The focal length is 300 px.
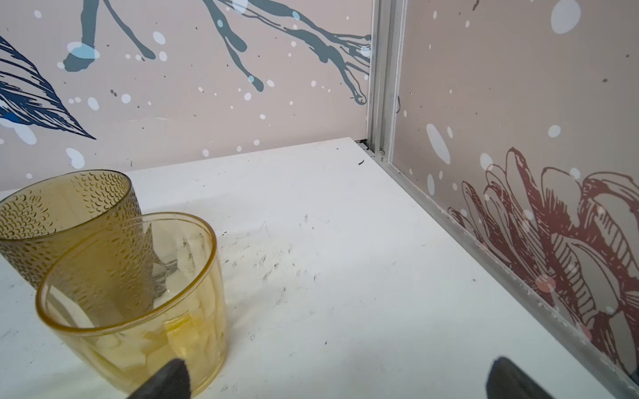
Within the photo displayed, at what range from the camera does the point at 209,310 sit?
0.174 metres

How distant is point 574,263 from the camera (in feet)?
0.840

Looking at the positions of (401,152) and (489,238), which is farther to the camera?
(401,152)

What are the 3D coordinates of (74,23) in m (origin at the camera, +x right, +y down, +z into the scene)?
(-0.287, -0.195, 0.377)

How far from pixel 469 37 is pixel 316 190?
9.41 inches

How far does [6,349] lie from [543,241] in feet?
1.482

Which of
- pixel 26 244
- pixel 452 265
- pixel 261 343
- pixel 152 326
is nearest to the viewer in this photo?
pixel 152 326

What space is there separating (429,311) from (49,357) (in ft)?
0.926

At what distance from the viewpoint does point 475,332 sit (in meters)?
0.225

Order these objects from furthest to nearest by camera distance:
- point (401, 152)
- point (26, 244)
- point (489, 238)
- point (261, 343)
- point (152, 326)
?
point (401, 152) > point (489, 238) > point (261, 343) > point (26, 244) > point (152, 326)

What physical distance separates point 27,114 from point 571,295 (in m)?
0.641

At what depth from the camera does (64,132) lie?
0.423 meters

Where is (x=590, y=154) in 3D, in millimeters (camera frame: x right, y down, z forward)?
(214, -33, 224)

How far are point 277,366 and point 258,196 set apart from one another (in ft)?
0.693

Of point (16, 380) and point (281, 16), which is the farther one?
point (281, 16)

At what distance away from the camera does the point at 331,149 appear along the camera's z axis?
0.494 meters

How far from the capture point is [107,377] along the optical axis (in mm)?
162

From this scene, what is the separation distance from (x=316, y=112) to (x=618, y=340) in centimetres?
44.8

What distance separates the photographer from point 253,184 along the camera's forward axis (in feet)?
1.346

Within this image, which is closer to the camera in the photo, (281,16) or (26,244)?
(26,244)

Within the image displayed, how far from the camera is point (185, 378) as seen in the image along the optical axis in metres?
0.096

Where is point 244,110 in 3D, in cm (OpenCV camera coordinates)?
(-11.3, -12.9, 47.7)

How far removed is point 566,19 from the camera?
0.727 ft
